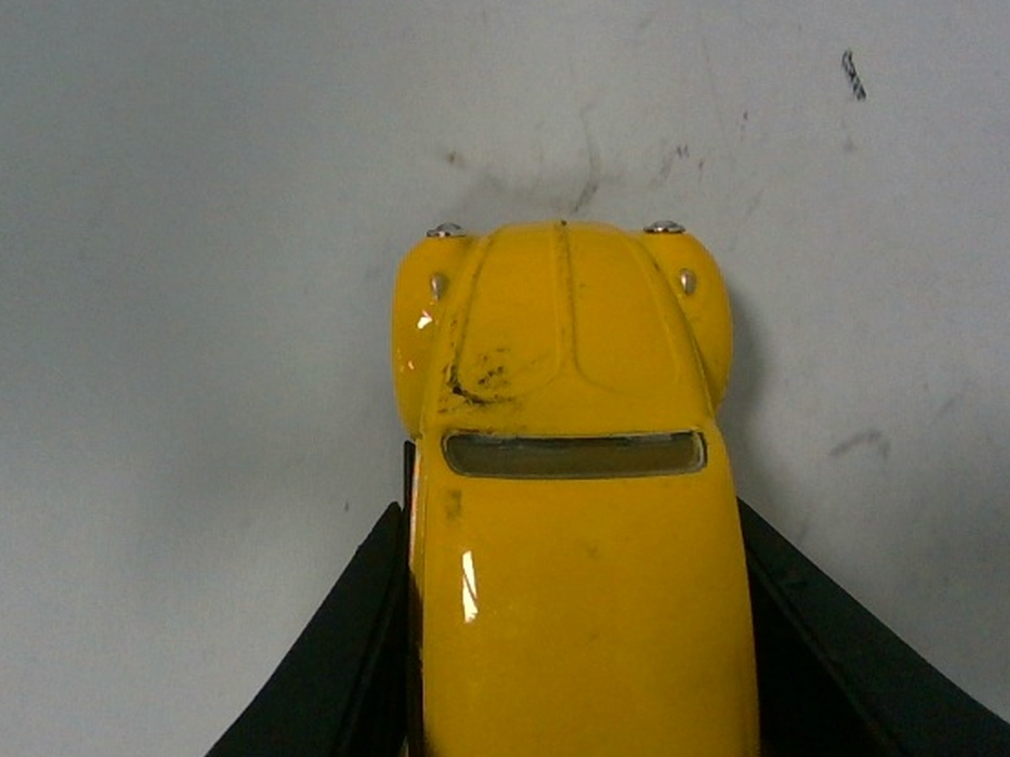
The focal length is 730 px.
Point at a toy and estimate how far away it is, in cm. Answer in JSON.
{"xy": [569, 371], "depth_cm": 8.9}
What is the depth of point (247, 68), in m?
0.134
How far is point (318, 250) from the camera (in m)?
0.125
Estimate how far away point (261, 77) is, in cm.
13.3
